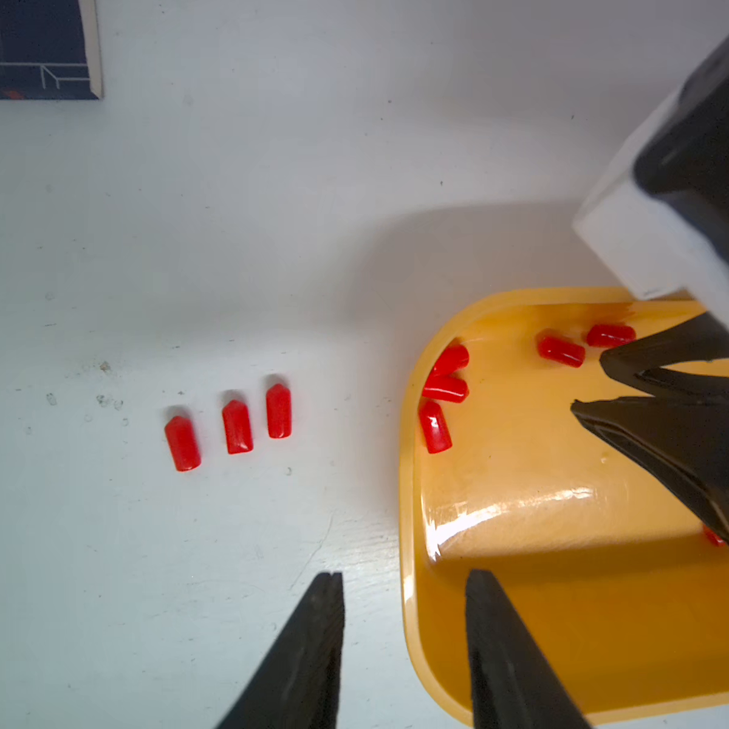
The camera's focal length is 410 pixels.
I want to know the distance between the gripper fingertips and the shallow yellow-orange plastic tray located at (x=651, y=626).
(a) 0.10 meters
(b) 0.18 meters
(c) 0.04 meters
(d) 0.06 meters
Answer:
b
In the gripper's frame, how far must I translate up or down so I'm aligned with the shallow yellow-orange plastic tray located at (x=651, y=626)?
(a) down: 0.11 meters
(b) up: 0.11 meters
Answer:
a
